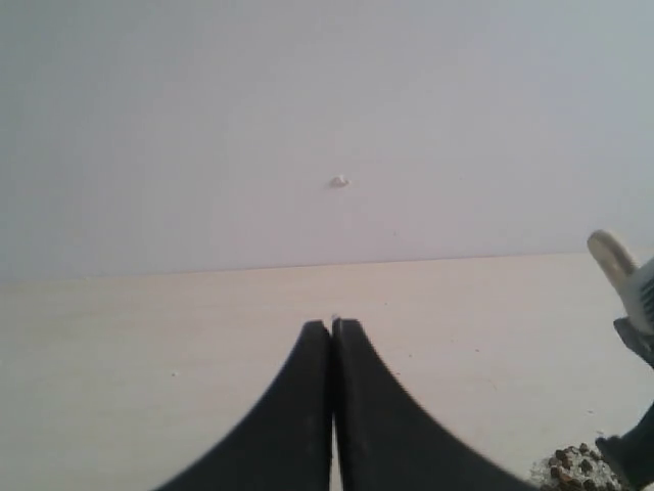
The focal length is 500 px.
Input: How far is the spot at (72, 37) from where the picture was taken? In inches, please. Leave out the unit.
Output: 21.8
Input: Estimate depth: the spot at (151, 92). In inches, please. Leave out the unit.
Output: 23.3
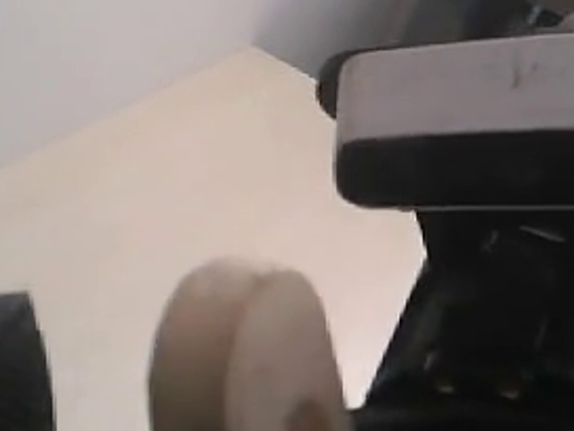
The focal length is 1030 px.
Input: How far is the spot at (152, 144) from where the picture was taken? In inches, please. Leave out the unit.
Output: 31.5
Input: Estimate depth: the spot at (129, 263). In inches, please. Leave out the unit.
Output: 26.2
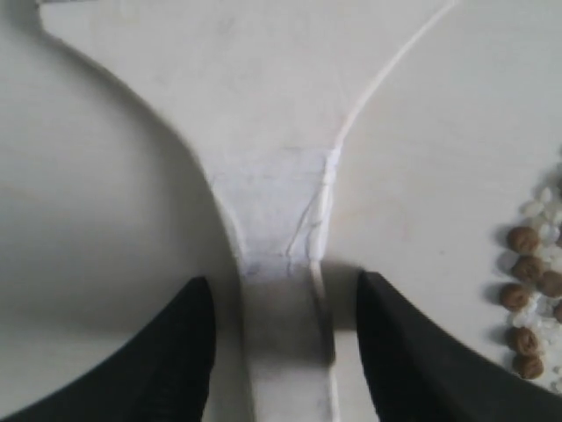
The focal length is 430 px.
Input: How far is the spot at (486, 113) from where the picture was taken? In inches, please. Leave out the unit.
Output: 4.4
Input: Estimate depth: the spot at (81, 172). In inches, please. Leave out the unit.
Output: 4.4
